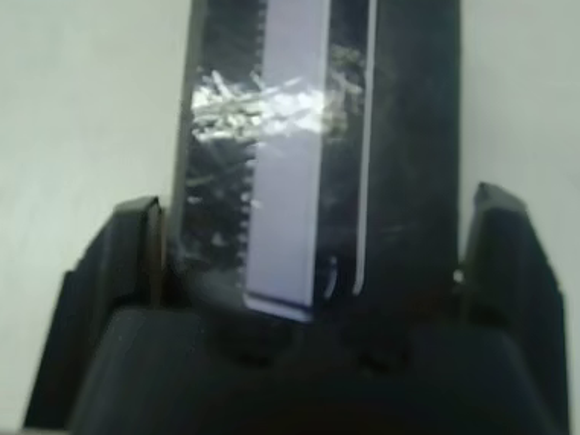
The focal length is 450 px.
- Looking at this photo, is pixel x=213, y=25 or pixel x=86, y=8 farther from where the picture was taken?
= pixel x=86, y=8
- What's the camera's distance to pixel x=114, y=262 in millimeters?
= 84
- What depth does the camera see pixel x=312, y=60 at in millimeters?
= 100
- Is the camera more than 60 mm away from pixel x=251, y=248? Reply YES or NO.
= YES
- What's the as-the-crow-flies distance from pixel x=86, y=8 to pixel x=251, y=248 in millimeters?
= 108
- Give me the direct distance from pixel x=213, y=25 to pixel x=114, y=262. In millimeters, please.
= 60
- pixel x=15, y=76 further than 68 mm from cam
Reply YES or NO.
= YES
